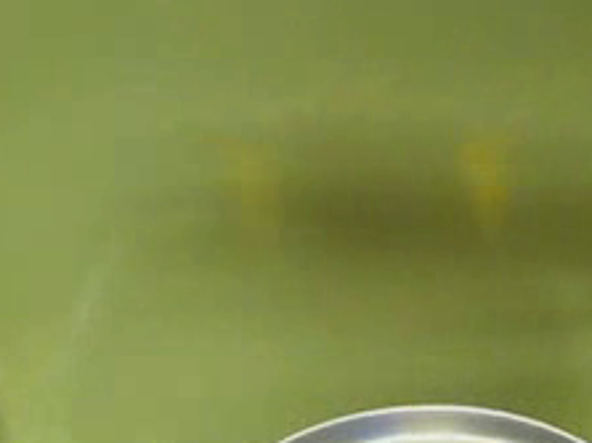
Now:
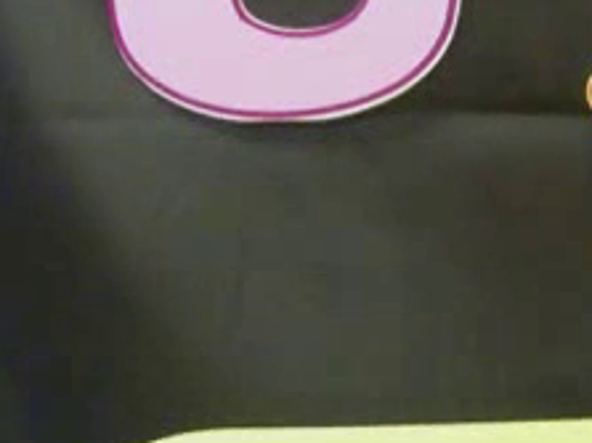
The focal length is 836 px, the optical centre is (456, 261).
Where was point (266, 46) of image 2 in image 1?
hidden
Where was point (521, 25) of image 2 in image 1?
hidden
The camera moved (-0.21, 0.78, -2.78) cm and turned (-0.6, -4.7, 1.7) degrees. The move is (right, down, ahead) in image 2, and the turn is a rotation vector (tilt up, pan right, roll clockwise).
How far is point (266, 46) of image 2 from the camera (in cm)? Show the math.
Match in image 1: hidden, so can't triangulate
Depth by eye: about 55.9 cm
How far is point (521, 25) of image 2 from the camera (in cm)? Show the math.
Match in image 1: hidden, so can't triangulate
Depth by eye: about 56.5 cm
